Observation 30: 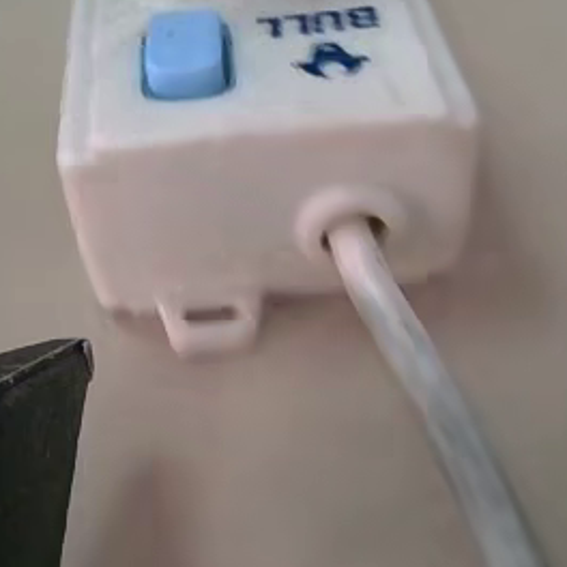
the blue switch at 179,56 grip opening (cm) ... 1.2
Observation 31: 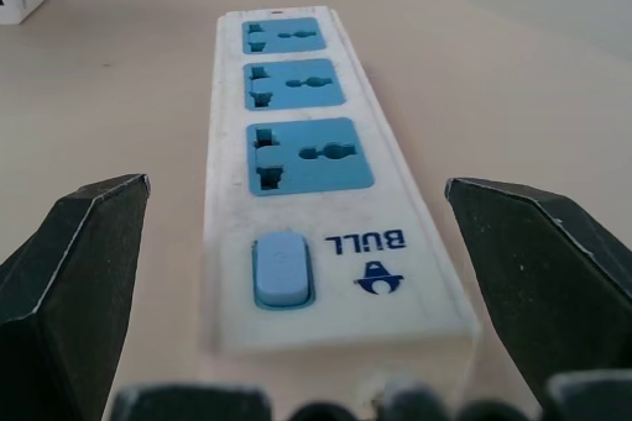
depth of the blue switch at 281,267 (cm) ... 10.4
